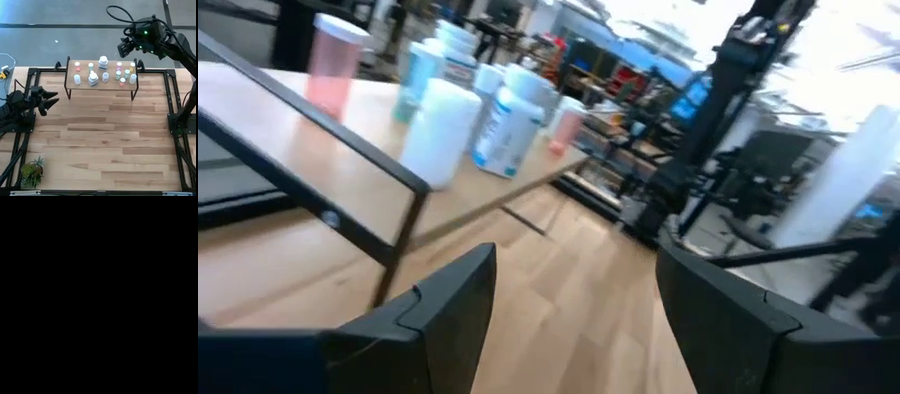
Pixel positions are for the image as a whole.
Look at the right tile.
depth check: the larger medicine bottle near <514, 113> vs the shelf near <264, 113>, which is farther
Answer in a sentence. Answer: As for the larger medicine bottle near <514, 113> and the shelf near <264, 113>, the farther away is the larger medicine bottle.
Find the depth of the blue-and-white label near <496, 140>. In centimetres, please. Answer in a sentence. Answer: The blue-and-white label near <496, 140> has a depth from the camera of 27.8 cm.
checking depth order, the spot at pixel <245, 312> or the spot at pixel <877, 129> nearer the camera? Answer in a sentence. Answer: The spot at pixel <245, 312> and the spot at pixel <877, 129> differ in depth, and the closer of them is the spot at pixel <245, 312>.
